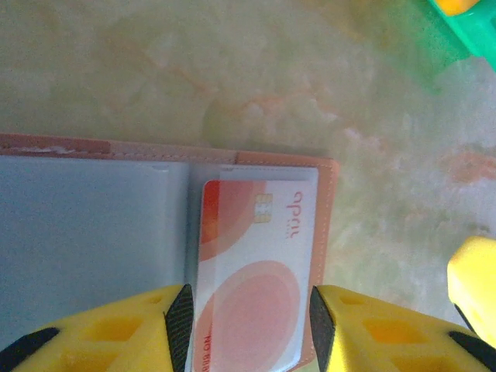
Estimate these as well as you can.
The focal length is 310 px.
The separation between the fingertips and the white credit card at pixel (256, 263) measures 0.9 in.
